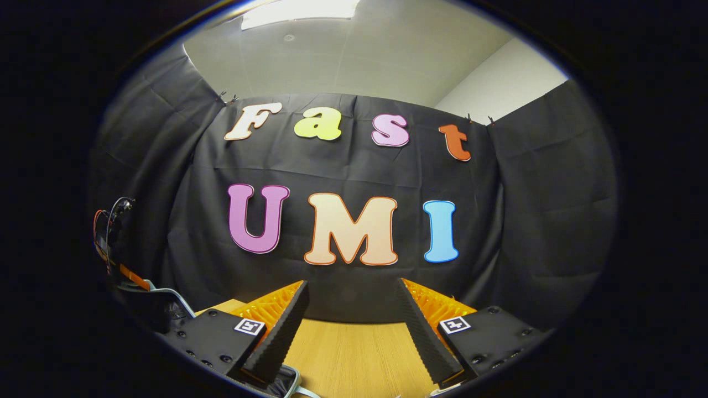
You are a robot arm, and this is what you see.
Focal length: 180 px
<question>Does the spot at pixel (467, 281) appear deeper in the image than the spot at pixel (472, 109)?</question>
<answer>Nope</answer>
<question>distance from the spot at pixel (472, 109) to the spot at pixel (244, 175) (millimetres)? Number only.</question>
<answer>2095</answer>
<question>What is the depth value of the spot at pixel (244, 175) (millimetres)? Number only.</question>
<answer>671</answer>
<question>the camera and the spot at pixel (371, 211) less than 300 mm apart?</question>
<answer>Nope</answer>
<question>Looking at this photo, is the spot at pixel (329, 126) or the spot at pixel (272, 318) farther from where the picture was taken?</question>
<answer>spot at pixel (329, 126)</answer>
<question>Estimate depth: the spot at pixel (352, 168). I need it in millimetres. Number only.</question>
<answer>765</answer>
